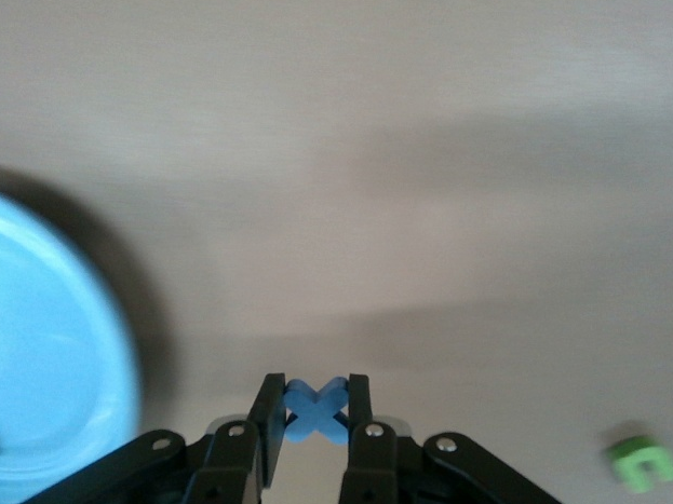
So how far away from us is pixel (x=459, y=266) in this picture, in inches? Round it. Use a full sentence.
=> From the viewpoint of this photo, pixel (x=459, y=266) is 8 inches away.
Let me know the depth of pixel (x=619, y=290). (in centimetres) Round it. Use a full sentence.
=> The camera is separated from pixel (x=619, y=290) by 19 centimetres.
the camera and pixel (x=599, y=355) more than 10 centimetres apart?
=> Yes
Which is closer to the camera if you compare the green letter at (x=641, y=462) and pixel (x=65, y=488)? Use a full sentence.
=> From the camera's viewpoint, the closer of the green letter at (x=641, y=462) and pixel (x=65, y=488) is pixel (x=65, y=488).
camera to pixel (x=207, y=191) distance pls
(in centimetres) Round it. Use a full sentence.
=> Pixel (x=207, y=191) sits 20 centimetres from the camera.
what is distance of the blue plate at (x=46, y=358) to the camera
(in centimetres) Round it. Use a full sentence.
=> In camera coordinates, the blue plate at (x=46, y=358) has a depth of 22 centimetres.
